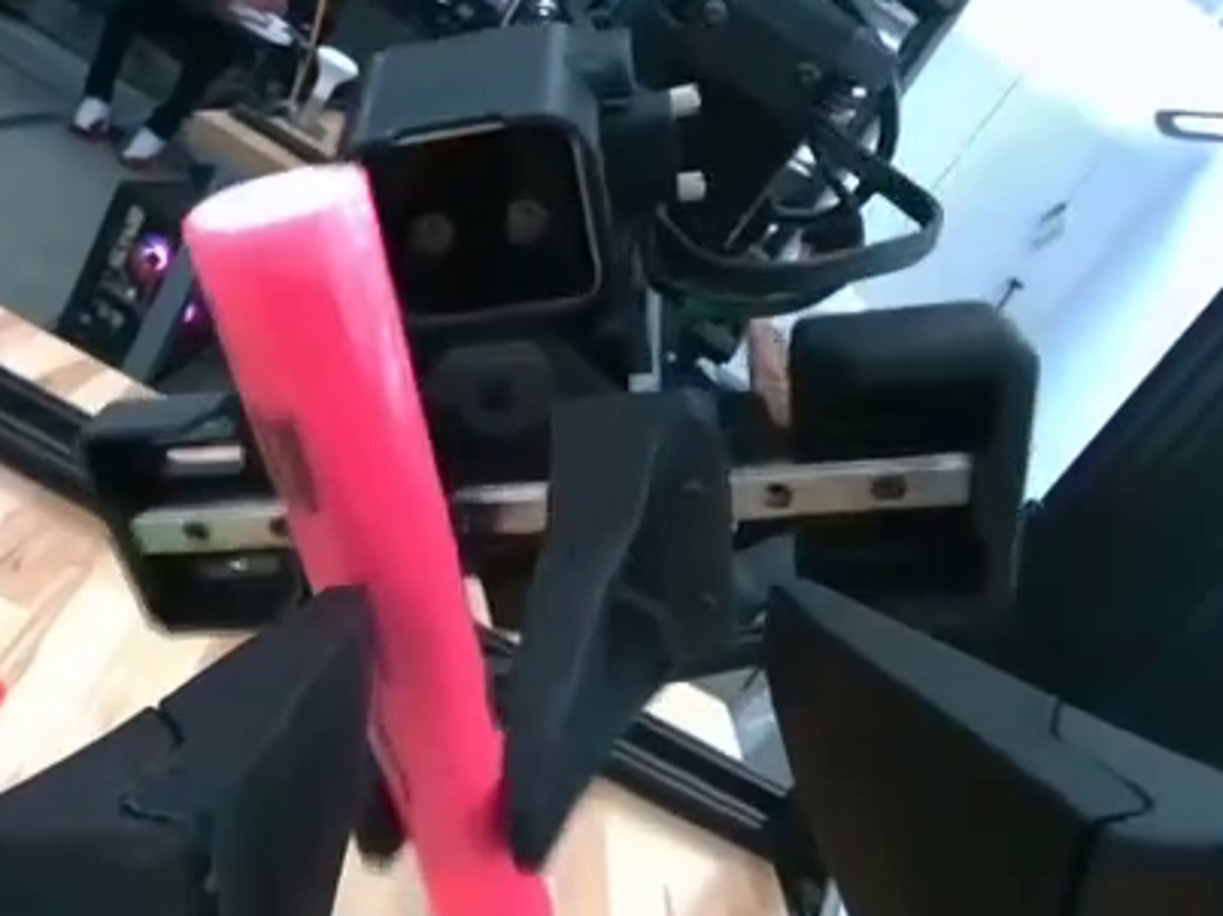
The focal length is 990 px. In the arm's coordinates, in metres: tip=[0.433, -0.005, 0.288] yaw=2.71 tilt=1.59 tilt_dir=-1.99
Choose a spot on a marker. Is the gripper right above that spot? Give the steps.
Marker: at (377, 514)
Going straight down, the gripper lands: below the picture
Offset right in the picture ~ -0.026 m
Offset up in the picture ~ 0.001 m
Picture right, in the arm's axes = (cos(yaw), sin(yaw)) = (cos(2.71), sin(2.71)) = (-0.908, 0.418)
Picture up, in the arm's axes = (-sin(yaw), cos(yaw)) = (-0.418, -0.908)
Move = offset right * picture right + offset up * picture up = -0.026 * (-0.908, 0.418) + 0.001 * (-0.418, -0.908) = (0.023, -0.012) m
Target = tip + move = (0.433, -0.005) + (0.023, -0.012) = (0.456, -0.017) m
Length of the move = sqrt(0.023**2 + (-0.012)**2) = 0.026 m
Lined up (within 0.02 m)? 0.026 >= 0.02, so no
